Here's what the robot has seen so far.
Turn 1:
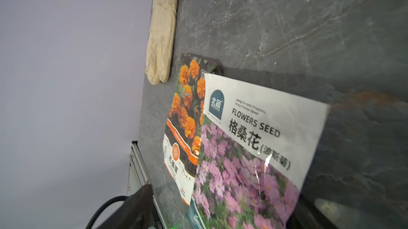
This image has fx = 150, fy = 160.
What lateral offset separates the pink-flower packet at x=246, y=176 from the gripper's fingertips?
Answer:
Looks like 2.3 cm right.
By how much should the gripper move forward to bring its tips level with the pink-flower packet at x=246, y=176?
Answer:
It's 2.0 cm.
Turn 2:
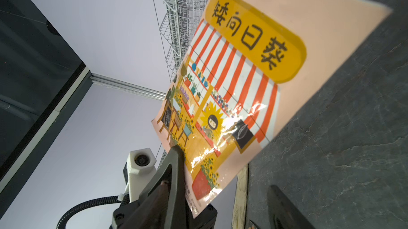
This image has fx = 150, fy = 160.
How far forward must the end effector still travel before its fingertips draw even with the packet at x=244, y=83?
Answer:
2.3 cm or so.
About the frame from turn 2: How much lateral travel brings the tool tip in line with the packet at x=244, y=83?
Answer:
It's 1.6 cm right.
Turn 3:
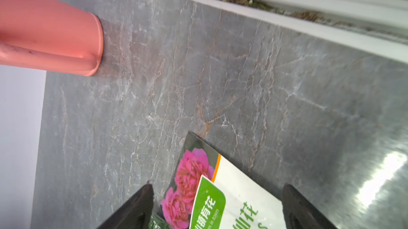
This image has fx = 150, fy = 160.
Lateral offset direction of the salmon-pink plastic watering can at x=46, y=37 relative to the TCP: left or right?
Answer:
For the salmon-pink plastic watering can at x=46, y=37, it's left.
